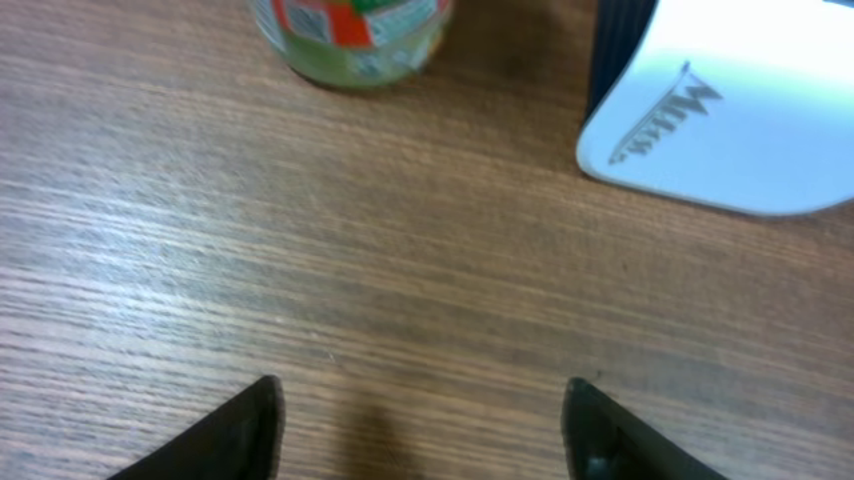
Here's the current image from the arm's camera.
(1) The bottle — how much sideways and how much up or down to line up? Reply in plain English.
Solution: 0.019 m to the left and 0.070 m up, roughly.
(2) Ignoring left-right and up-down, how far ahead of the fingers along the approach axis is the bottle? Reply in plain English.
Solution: Approximately 0.060 m.
